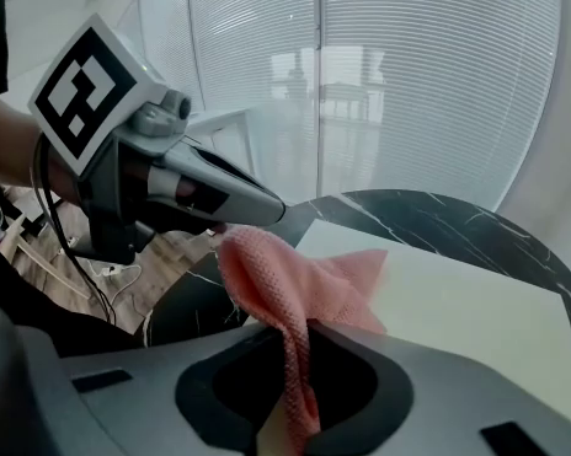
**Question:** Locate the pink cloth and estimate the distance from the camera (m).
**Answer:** [278, 279], 0.096 m

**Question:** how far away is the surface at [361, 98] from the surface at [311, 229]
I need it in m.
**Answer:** Somewhere around 0.930 m.

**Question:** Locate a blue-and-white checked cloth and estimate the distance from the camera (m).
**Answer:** I can't spot any blue-and-white checked cloth.

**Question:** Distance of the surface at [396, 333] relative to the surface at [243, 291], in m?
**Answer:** That's roughly 0.107 m.

